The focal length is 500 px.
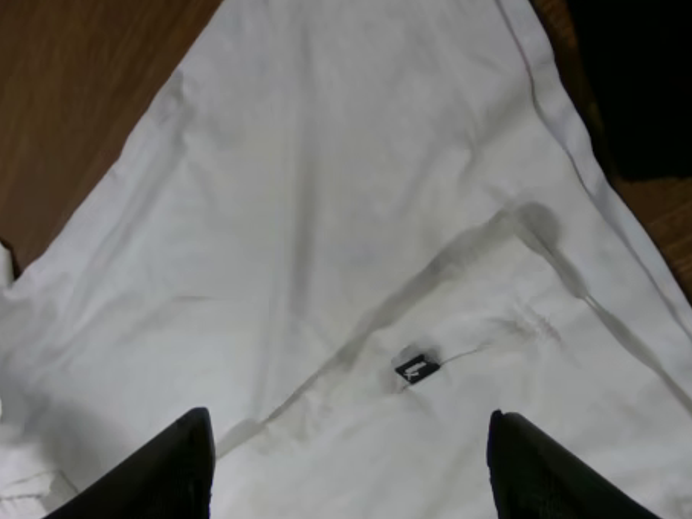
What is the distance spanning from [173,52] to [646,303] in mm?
250

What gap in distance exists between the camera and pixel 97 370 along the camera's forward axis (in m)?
0.373

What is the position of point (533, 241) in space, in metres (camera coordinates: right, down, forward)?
(0.073, -0.007, 0.190)

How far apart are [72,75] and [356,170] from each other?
0.674 feet

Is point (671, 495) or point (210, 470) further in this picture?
point (671, 495)

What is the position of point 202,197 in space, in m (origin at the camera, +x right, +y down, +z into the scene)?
(-0.079, -0.034, 0.275)

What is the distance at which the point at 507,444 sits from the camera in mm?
85

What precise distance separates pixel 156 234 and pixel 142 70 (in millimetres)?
93

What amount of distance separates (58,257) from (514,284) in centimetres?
32.1

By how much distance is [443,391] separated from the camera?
0.227 m

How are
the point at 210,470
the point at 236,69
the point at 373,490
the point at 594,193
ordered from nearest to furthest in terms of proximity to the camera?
the point at 210,470
the point at 594,193
the point at 236,69
the point at 373,490

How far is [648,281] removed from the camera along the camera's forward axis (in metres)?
0.173

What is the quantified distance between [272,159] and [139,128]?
0.096 m

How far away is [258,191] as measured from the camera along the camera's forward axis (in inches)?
9.99

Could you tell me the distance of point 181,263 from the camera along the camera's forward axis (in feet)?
0.974

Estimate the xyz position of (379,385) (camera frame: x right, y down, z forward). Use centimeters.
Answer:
(1.7, 6.2, 24.5)

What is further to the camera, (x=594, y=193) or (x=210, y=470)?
(x=594, y=193)

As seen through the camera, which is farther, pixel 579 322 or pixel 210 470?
pixel 579 322

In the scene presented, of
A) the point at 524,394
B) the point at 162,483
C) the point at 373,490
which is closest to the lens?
the point at 162,483

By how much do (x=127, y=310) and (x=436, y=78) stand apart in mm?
253

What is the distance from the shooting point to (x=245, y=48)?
9.30 inches

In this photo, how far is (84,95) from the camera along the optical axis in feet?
1.000

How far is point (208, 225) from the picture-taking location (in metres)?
0.277
